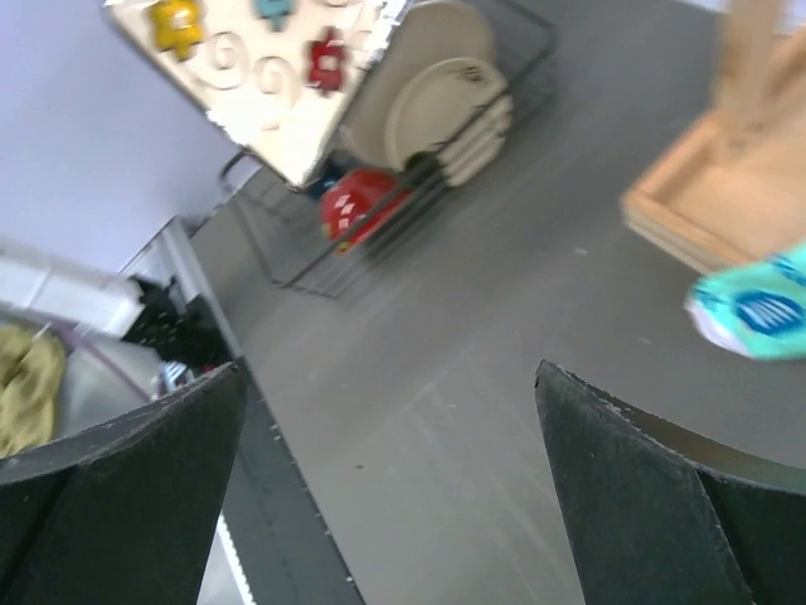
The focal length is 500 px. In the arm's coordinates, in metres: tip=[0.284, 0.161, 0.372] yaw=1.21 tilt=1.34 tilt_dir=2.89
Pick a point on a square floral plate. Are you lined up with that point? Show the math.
Square floral plate: pixel (272, 69)
Spot straight below the gripper: (563, 484)
Offset right in the image ≈ -0.106 m
Offset up in the image ≈ 0.229 m
Image right, in the arm's axes = (cos(yaw), sin(yaw)) = (cos(1.21), sin(1.21)) = (0.353, 0.936)
Image up, in the arm's axes = (-sin(yaw), cos(yaw)) = (-0.936, 0.353)
Move = offset right * image right + offset up * image up = -0.106 * (0.353, 0.936) + 0.229 * (-0.936, 0.353) = (-0.252, -0.018) m
Goal = tip + move = (0.284, 0.161) + (-0.252, -0.018) = (0.032, 0.143) m
Length of the move = sqrt((-0.252)^2 + (-0.018)^2) = 0.253 m
Lined up (within 0.02 m)? 0.253 >= 0.02, so no
